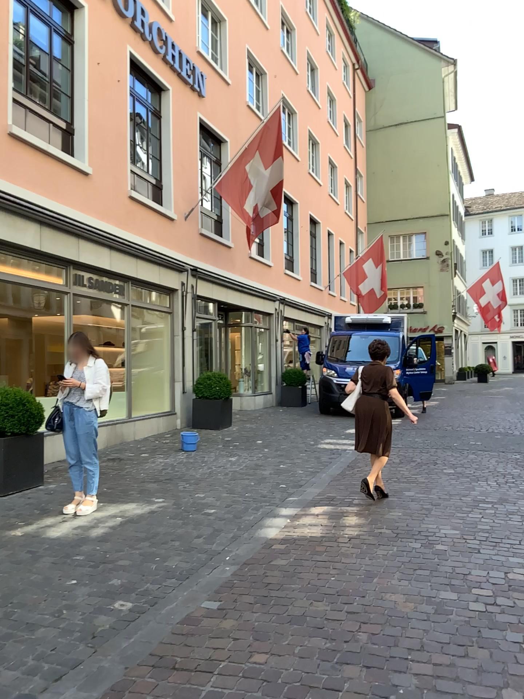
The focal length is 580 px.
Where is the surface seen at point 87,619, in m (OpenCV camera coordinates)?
(-0.94, 1.45, 3.10)

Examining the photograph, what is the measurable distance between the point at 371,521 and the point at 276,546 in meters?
0.93

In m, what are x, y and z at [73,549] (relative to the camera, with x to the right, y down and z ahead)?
(-1.37, 1.45, 4.20)

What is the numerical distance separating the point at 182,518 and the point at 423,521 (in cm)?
199

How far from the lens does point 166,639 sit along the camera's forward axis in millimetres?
2885

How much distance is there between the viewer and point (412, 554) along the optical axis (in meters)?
3.94

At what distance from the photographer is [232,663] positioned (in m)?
2.62

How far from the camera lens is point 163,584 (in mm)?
3582

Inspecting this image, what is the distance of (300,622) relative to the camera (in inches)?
118

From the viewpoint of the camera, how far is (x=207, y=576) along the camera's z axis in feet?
12.1

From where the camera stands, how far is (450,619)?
298 centimetres

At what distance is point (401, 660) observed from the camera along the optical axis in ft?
8.54

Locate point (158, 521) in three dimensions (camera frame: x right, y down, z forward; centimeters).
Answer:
(-88, 146, 489)

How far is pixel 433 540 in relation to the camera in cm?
422
